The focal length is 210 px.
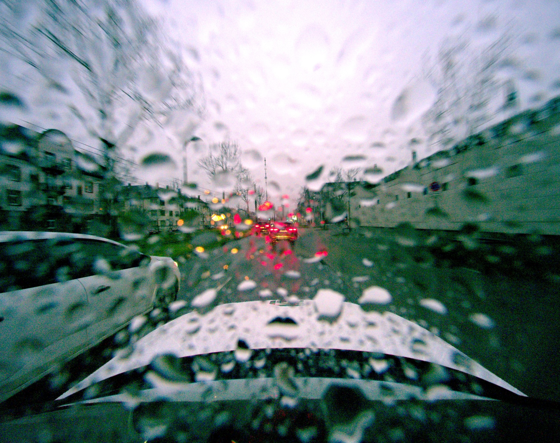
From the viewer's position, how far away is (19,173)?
98.2ft

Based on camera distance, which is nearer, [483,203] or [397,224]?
[483,203]

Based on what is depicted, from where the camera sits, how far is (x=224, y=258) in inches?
344

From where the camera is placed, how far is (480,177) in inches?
521

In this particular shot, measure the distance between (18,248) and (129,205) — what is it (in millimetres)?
74004

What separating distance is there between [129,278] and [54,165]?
1911 inches

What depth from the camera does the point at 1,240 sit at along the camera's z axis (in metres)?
1.72

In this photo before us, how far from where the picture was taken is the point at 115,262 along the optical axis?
2.56 meters

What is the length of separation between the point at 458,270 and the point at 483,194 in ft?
37.9

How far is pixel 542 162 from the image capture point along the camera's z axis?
9991 mm

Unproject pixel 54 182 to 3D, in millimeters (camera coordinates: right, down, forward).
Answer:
(-37281, -6128, 34068)

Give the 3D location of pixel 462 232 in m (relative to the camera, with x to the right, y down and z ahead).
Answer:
(11.95, 0.81, 14.04)

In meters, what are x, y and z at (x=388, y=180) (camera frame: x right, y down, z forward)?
(12.96, -4.91, 25.93)

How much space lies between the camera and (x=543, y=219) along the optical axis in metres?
10.1

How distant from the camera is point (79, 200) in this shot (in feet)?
124

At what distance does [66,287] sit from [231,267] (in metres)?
5.27

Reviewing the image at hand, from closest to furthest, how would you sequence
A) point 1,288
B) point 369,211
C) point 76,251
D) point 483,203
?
point 1,288 < point 76,251 < point 483,203 < point 369,211

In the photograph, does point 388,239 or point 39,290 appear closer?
point 39,290

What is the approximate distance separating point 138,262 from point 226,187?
58.5ft

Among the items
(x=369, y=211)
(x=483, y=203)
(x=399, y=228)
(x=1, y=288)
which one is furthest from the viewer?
(x=369, y=211)

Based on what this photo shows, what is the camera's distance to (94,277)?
2.32m

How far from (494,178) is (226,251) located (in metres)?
16.0

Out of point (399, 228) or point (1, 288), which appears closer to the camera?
point (1, 288)
